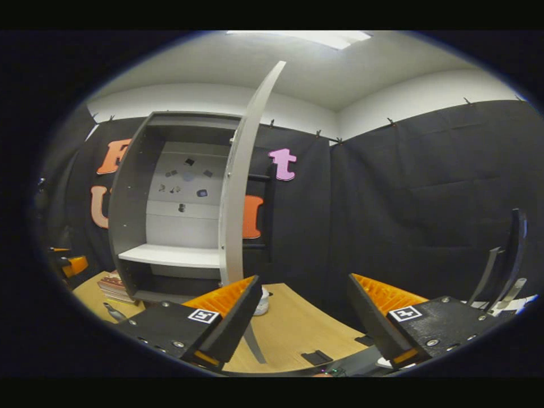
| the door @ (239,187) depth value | 16 centimetres |
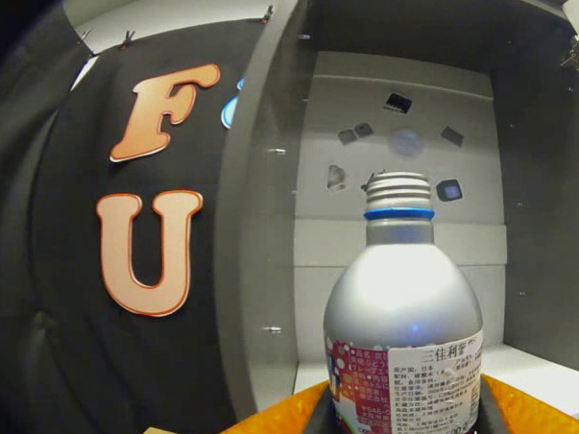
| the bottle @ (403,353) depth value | 8 centimetres |
